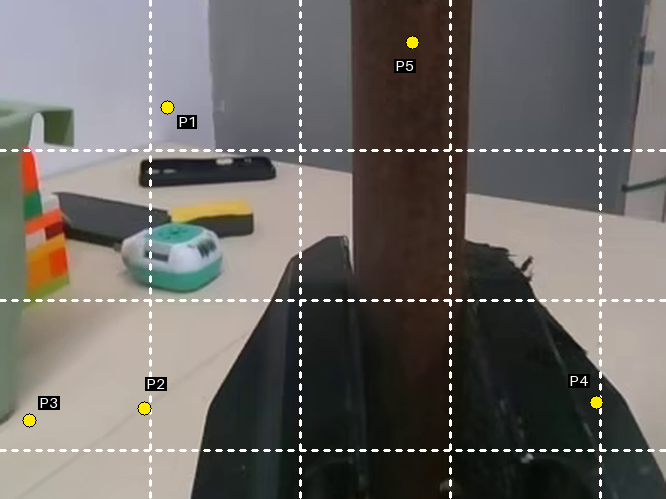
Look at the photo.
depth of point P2 320 mm.
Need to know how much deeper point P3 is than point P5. 248 mm.
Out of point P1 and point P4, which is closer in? Point P4.
